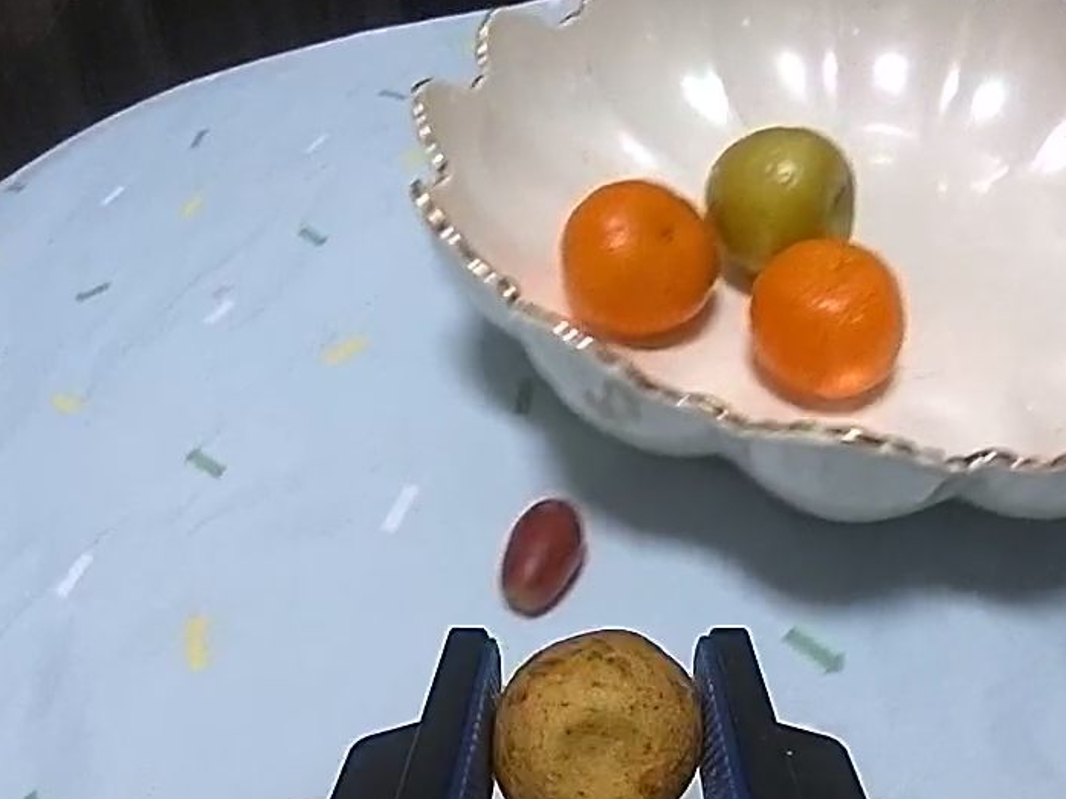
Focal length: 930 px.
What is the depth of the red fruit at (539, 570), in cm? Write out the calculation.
Actual span ≈ 3.0 cm
Endpoints: (525, 618), (561, 500)
Span in pixels = √((561 − 525)² + (618 − 500)²) = 123 px
Distance = focal length × actual span / span in pixels = 930 × 3.0 / 123 = 22.7 cm
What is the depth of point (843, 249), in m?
0.244
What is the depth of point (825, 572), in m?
0.224
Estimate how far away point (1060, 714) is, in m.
0.190
